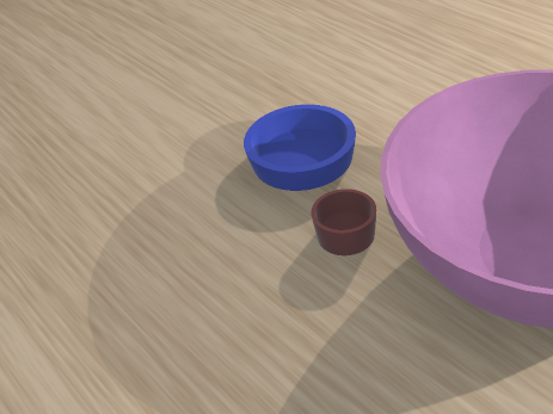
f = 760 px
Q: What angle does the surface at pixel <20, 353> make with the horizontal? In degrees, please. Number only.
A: 0
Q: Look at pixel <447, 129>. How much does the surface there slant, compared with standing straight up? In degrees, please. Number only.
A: 20
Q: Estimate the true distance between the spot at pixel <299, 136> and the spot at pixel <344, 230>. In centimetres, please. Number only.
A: 11.4
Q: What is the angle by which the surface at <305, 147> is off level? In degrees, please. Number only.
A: 0
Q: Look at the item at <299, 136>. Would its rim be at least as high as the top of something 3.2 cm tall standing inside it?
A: No
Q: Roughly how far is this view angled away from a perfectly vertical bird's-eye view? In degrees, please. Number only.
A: 49
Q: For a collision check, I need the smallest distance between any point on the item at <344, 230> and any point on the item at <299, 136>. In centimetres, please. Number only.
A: 2.5
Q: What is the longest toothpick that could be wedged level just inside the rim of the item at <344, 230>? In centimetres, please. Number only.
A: 3.1
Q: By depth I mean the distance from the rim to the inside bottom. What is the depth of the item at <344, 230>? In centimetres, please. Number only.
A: 1.4
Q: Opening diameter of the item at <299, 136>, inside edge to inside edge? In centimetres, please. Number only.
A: 6.0
